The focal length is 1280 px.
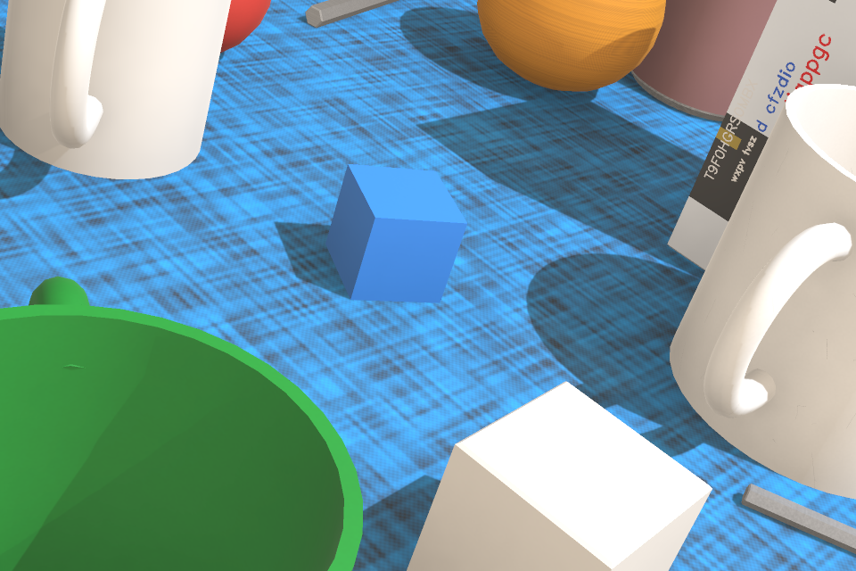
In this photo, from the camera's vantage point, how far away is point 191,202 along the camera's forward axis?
40.3 cm

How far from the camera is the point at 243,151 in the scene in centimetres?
43.9

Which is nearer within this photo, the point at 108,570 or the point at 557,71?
the point at 108,570

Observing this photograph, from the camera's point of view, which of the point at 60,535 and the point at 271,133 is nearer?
the point at 60,535

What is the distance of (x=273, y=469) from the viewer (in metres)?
0.221

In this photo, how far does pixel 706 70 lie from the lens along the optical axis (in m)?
0.566

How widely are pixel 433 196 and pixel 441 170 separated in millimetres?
82

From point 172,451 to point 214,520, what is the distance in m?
0.015

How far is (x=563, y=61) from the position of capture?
525 millimetres

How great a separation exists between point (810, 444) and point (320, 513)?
199 millimetres

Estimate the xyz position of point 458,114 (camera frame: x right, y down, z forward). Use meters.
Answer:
(0.012, -0.068, 0.512)

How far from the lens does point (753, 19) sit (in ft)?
1.813

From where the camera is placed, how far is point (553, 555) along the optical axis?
0.866ft

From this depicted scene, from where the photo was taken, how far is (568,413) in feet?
0.960

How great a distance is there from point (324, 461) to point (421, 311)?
7.19 inches

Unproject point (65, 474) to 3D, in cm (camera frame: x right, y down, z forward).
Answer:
(-6.7, 3.5, 23.6)
